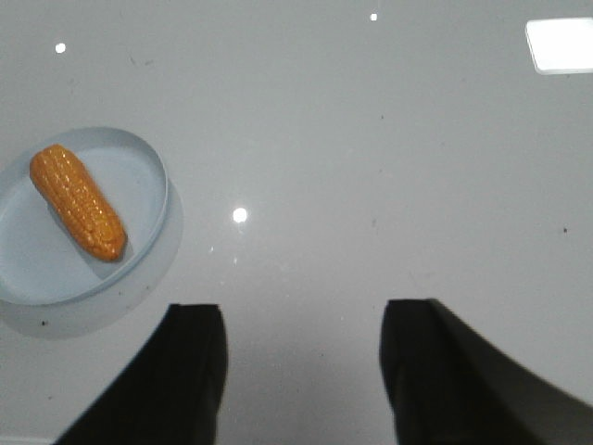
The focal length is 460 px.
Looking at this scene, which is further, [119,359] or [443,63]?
[443,63]

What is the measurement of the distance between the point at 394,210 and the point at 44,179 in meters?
0.308

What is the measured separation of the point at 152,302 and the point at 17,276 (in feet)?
0.423

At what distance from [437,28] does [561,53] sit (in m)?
0.126

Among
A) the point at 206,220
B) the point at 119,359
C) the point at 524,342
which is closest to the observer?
the point at 524,342

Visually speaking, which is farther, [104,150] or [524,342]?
[104,150]

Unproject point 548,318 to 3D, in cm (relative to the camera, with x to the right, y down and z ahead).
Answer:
(18.7, 7.8, 33.6)

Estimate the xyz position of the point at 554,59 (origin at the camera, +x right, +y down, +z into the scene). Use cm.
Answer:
(26.4, -15.3, 46.5)

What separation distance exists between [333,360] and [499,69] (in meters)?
0.335

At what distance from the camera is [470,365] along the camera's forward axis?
0.282ft

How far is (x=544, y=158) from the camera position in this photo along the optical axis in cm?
40.6

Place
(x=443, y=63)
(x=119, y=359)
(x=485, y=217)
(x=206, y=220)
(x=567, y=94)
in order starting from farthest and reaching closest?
(x=443, y=63), (x=567, y=94), (x=206, y=220), (x=485, y=217), (x=119, y=359)

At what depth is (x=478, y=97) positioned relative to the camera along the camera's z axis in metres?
0.450

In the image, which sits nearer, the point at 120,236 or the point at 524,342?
the point at 524,342

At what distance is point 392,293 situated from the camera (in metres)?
0.359

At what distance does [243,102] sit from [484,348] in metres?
0.429

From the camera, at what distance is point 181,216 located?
0.418 m

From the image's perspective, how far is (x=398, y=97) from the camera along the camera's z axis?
462 mm

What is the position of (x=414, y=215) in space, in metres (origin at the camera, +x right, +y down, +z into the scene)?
(0.104, 0.003, 0.391)

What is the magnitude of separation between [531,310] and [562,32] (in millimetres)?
315

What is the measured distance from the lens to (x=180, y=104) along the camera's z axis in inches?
19.41

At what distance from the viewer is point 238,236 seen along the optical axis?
1.314ft

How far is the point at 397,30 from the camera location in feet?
1.684
